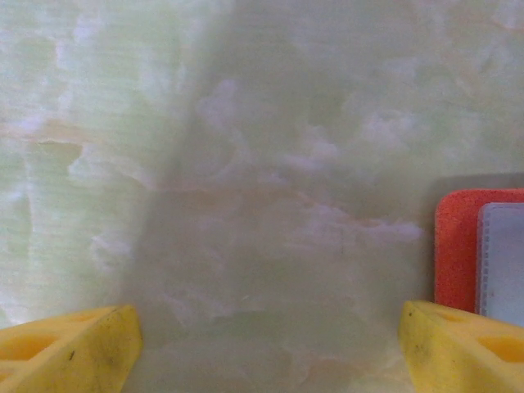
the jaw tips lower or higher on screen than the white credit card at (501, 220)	lower
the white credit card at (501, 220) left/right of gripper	right
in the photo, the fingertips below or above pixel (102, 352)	above
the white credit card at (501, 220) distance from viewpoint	3.3 inches
